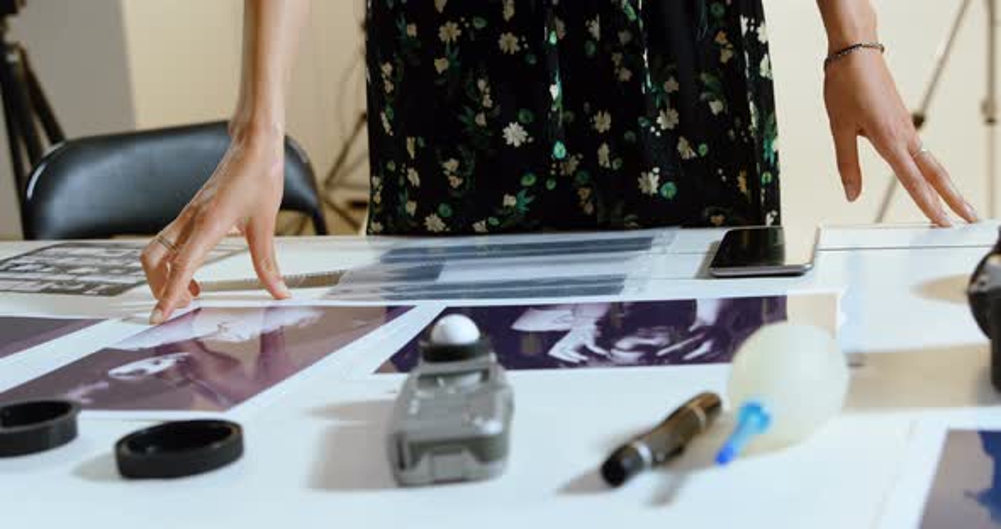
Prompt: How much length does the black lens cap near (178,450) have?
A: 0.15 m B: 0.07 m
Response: B

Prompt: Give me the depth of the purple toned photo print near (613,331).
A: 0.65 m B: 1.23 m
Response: B

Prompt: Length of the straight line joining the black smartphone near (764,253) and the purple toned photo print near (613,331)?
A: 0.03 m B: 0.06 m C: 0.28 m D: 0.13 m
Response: C

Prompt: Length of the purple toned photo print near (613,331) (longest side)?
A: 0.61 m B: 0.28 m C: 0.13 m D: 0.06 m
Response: B

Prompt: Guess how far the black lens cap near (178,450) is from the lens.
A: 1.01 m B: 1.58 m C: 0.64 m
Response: A

